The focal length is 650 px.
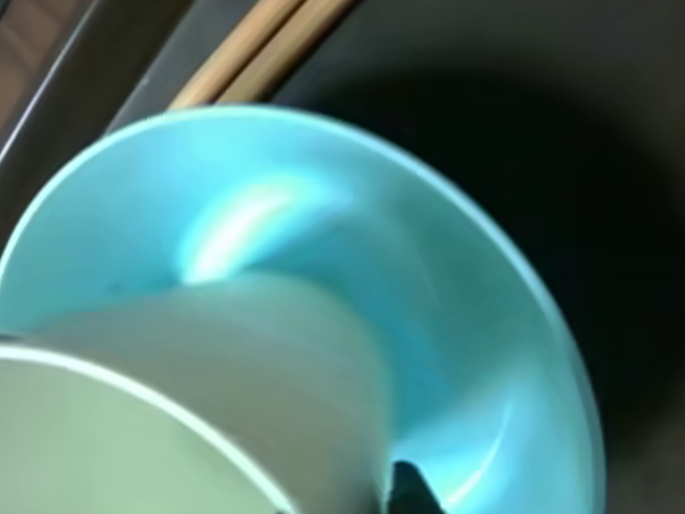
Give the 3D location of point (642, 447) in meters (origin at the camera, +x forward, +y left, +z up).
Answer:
(0.137, -0.065, -0.041)

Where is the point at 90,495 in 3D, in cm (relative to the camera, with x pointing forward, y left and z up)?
(11.8, 4.7, -4.4)

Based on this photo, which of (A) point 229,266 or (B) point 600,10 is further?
(A) point 229,266

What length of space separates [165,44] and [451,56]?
6.9 cm

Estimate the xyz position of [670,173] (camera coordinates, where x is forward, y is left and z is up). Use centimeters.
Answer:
(12.6, -6.4, 1.6)

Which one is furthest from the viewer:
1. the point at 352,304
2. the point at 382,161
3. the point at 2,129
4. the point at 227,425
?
the point at 2,129

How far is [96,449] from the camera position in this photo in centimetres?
12.0

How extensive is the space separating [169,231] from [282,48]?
4.6cm

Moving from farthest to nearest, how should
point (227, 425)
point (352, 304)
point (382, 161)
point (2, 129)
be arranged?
point (2, 129), point (352, 304), point (382, 161), point (227, 425)

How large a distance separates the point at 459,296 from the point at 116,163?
0.072m

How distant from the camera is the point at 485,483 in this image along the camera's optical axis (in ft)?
0.452

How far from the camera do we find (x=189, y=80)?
0.151 m

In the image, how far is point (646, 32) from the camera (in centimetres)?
12.3

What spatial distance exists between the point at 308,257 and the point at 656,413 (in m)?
0.082

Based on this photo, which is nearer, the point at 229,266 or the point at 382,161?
the point at 382,161

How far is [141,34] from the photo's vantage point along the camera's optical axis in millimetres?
158

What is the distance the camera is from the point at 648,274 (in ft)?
0.429

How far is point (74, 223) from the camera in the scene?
0.126m

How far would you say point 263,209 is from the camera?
14.0 centimetres

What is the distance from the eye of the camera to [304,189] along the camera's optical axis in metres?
0.135

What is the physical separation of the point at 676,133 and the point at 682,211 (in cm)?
1.5

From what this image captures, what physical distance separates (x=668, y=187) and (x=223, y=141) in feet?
0.284

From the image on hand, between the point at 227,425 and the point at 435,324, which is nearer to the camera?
the point at 227,425
